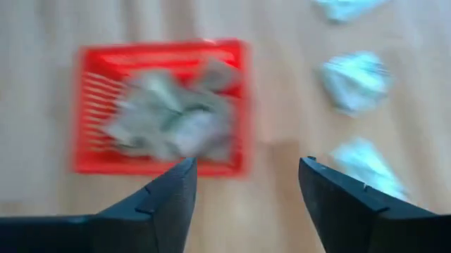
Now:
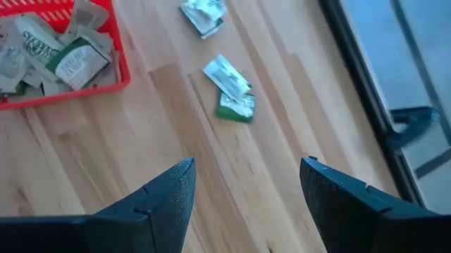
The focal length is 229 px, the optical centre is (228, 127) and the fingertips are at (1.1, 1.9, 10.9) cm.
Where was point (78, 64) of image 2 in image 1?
[195, 131]
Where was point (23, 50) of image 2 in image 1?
[146, 107]
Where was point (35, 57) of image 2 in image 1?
[156, 117]
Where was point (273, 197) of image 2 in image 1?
out of view
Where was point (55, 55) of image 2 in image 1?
[176, 118]
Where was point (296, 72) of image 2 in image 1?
out of view
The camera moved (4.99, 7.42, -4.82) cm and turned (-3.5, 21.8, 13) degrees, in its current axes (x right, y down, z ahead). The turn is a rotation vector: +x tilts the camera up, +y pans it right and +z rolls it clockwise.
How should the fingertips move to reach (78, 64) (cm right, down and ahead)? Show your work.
In image 1: (195, 131)
Lens distortion: small
Corrected for the turn = (195, 131) rotated by (3.5, -21.8, -13) degrees = (97, 136)
Shift in y = 136 - 64 = 72 px
Pixels from centre = 136 - 127 = 9 px
Depth = (focal length * move down - pixels from centre * move ahead) / shift = (229 * 7.42 - 9 * (-4.82)) / 72 = (1699.18 - (-43.38)) / 72 = 1742.56 / 72 = 24.2 cm
Right of the camera: about -16.1 cm
Down from the camera: about -6.8 cm
Offset = (right, down, depth) - fingertips = (-16.1, -6.8, 24.2) - (1.1, 1.9, 10.9) = (-17.2, -8.7, 13.3) cm
Between the fingers? no
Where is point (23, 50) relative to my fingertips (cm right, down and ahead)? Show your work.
In image 1: (146, 107)
Lens distortion: small
Corrected for the turn = (146, 107) rotated by (3.5, -21.8, -13) degrees = (20, 122)
Shift in y = 122 - 50 = 72 px
Pixels from centre = 122 - 127 = -5 px
Depth = (focal length * move down - pixels from centre * move ahead) / shift = (229 * 7.42 - (-5) * (-4.82)) / 72 = (1699.18 - 24.1) / 72 = 1675.08 / 72 = 23.3 cm
Right of the camera: about -21.2 cm
Down from the camera: about -7.9 cm
Offset = (right, down, depth) - fingertips = (-21.2, -7.9, 23.3) - (1.1, 1.9, 10.9) = (-22.3, -9.8, 12.4) cm
Between the fingers? no
